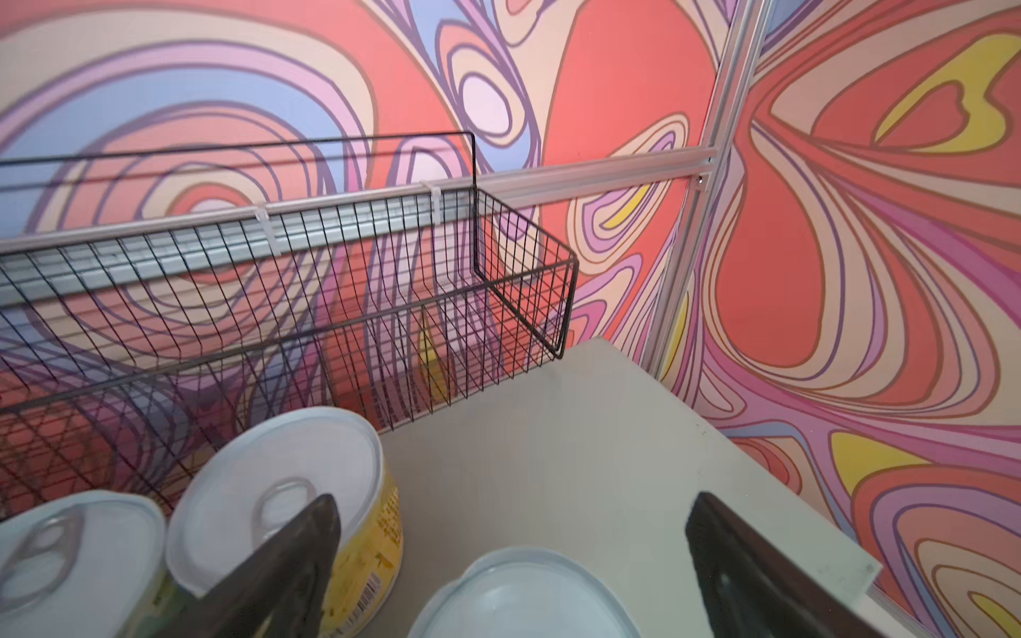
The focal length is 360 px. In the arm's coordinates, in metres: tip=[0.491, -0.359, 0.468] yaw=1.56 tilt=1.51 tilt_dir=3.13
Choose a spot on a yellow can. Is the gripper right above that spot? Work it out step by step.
Yellow can: at (314, 453)
Spot straight below the gripper: below the picture
Error right in the picture ~ -0.086 m
Error up in the picture ~ 0.051 m
Picture right, in the arm's axes = (cos(yaw), sin(yaw)) = (cos(1.56), sin(1.56)) = (0.011, 1.000)
Picture up, in the arm's axes = (-sin(yaw), cos(yaw)) = (-1.000, 0.011)
Move = error right * picture right + error up * picture up = -0.086 * (0.011, 1.000) + 0.051 * (-1.000, 0.011) = (-0.052, -0.085) m
New position = tip + move = (0.491, -0.359) + (-0.052, -0.085) = (0.439, -0.444) m
Length of the move = sqrt((-0.052)**2 + (-0.085)**2) = 0.100 m
Lined up (within 0.02 m)? 0.100 >= 0.02, so no
